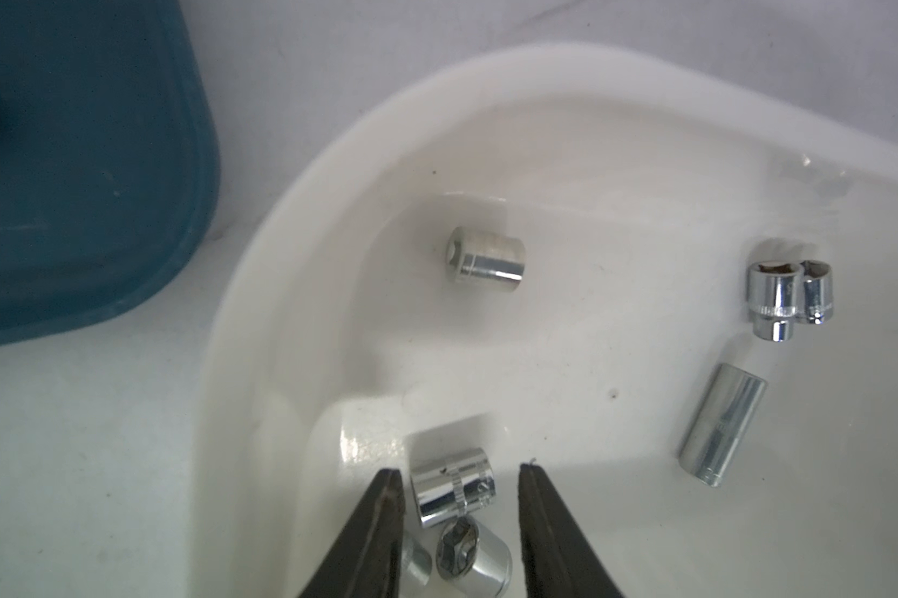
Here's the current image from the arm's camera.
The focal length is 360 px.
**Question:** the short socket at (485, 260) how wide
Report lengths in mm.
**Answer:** 15 millimeters.

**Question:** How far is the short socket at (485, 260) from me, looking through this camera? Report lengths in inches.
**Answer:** 4.3 inches.

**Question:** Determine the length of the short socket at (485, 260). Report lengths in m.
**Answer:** 0.025 meters.

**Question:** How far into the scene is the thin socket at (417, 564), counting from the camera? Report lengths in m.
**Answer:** 0.128 meters.

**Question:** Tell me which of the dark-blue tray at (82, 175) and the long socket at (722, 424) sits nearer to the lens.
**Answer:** The dark-blue tray.

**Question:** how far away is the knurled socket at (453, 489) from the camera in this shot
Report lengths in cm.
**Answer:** 12.1 centimeters.

